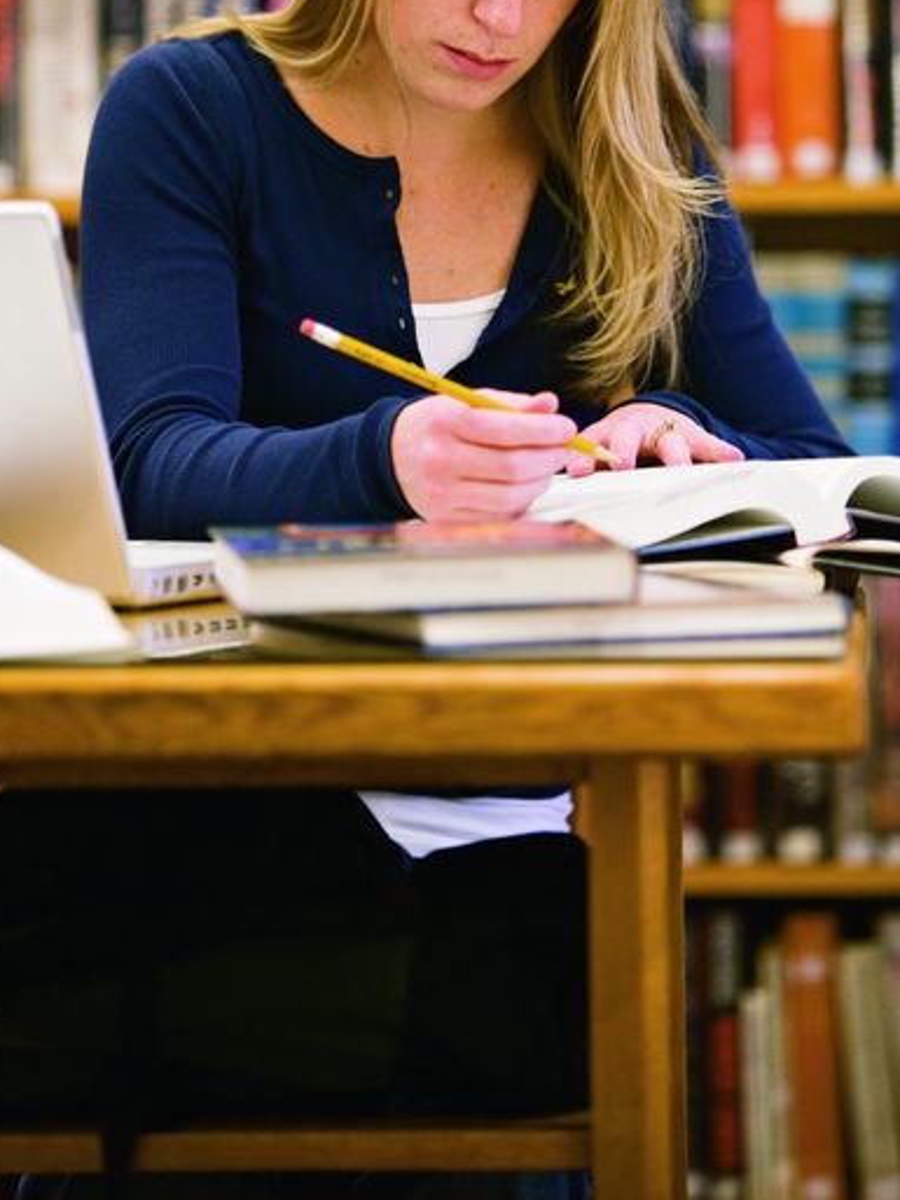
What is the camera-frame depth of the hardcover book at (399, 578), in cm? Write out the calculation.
Opposite edges: (214, 575), (637, 567)
Actual size across the line of sight ≈ 20.1 cm
Apparent size = √((637 − 214)² + (575 − 567)²) = 423 px
Focal length ≈ 4810 px
Distance = focal length × actual size ÷ apparent size = 4810 × 20.1 ÷ 423 = 228.6 cm
